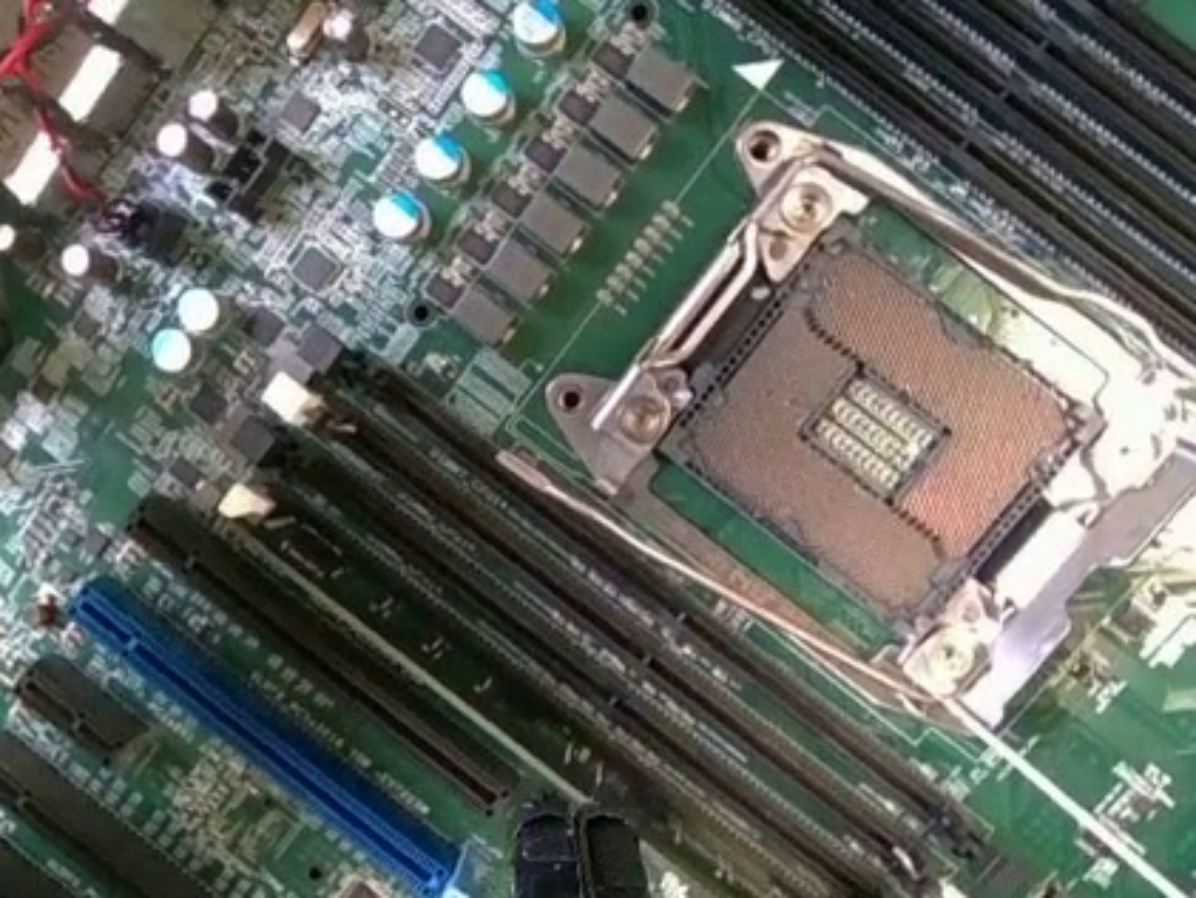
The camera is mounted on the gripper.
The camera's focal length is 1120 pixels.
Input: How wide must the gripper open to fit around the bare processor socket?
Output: around 0.058 m
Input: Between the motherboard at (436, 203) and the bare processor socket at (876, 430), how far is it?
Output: around 0.090 m
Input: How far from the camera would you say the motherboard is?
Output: around 0.206 m
